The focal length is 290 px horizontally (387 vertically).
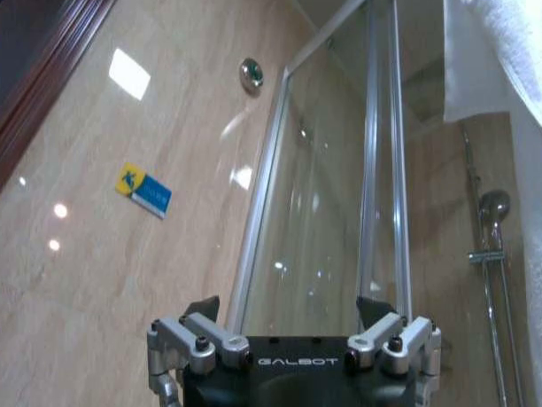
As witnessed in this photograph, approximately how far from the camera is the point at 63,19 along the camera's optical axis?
0.66 m

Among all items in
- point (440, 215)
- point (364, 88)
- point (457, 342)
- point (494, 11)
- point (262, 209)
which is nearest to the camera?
point (494, 11)

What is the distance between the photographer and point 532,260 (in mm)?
374

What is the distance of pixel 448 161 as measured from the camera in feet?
4.51

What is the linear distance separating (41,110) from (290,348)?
2.249 feet

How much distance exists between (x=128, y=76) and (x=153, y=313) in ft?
1.46

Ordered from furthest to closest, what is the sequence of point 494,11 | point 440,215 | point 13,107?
point 440,215 → point 13,107 → point 494,11

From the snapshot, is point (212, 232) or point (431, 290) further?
point (431, 290)

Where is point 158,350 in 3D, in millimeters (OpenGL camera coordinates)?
(-58, -57, -148)

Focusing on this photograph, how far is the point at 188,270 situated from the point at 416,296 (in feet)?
3.39

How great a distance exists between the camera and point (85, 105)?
0.65 m

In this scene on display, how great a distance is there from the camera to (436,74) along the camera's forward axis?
1084 mm

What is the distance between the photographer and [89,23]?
27.05 inches

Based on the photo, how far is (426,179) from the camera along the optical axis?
1442mm

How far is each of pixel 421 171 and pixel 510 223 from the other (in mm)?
451

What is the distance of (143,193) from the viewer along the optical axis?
690 mm

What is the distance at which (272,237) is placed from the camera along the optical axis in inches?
32.42

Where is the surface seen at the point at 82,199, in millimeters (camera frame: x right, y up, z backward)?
(-398, 7, -609)

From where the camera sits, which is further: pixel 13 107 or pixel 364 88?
pixel 364 88

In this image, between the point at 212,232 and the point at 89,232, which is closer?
the point at 89,232

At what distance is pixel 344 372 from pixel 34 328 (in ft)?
2.02

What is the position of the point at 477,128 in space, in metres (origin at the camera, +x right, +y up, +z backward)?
(0.961, 0.262, -1.322)

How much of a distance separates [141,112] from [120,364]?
0.45 meters
